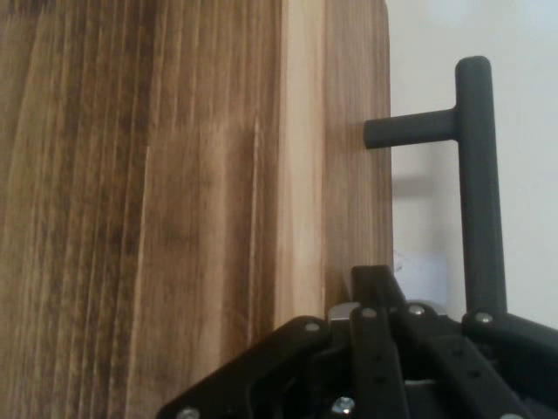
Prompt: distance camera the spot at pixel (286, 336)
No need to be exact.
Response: 13 centimetres.

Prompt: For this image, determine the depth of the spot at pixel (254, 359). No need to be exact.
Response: Its depth is about 12 centimetres.

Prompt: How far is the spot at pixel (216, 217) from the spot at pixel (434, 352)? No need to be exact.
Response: Approximately 10 centimetres.

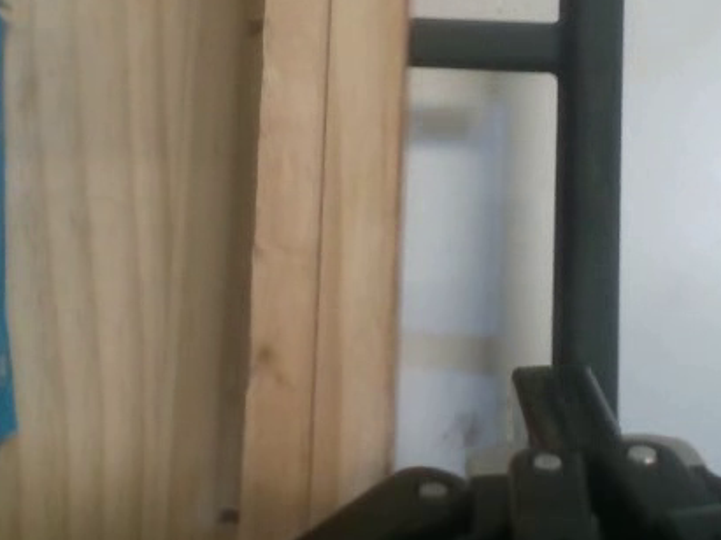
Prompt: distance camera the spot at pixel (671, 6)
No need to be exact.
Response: 34 centimetres.

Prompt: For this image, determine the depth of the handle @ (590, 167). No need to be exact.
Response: Its depth is about 27 centimetres.

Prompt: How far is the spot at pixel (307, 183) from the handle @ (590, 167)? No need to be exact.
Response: Approximately 8 centimetres.

